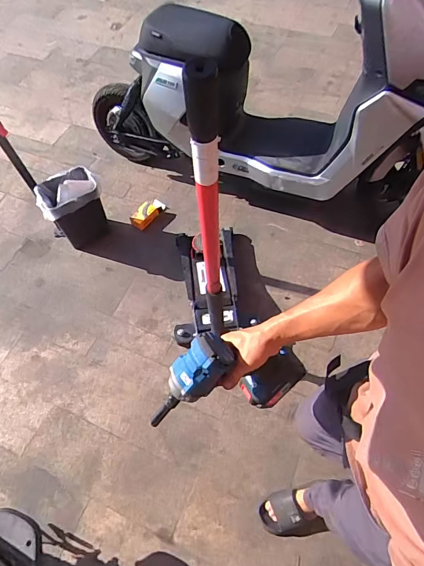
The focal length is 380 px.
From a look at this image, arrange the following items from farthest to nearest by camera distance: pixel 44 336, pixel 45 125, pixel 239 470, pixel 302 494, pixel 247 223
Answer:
pixel 45 125
pixel 247 223
pixel 44 336
pixel 239 470
pixel 302 494

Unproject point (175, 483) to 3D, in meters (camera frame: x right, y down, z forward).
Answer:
(-0.117, 0.644, 1.224)

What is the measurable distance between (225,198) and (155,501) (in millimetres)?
1262

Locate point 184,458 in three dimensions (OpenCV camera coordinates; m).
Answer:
(-0.089, 0.579, 1.261)

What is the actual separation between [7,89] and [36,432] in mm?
1914

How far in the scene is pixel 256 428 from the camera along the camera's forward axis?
4.281 feet

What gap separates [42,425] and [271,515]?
0.824 m

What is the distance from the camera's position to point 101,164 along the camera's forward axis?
191.0cm

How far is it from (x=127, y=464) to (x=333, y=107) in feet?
6.348

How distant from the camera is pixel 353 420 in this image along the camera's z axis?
601 mm

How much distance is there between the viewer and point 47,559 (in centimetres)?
113.3

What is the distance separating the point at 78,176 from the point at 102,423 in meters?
0.950

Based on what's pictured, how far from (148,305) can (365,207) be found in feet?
3.274

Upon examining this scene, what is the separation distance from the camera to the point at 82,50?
7.626ft

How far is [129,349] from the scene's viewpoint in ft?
4.829

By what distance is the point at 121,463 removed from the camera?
4.168ft

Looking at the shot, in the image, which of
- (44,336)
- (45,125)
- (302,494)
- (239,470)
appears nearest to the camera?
(302,494)

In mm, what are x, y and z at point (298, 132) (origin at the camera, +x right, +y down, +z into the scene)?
(386, -665, 1692)

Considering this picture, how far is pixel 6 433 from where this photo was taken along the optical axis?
133.4 cm

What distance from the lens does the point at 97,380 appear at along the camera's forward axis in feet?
4.606

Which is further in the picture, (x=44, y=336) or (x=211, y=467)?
(x=44, y=336)

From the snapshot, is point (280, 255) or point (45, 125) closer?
point (280, 255)

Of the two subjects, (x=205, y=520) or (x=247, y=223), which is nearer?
(x=205, y=520)
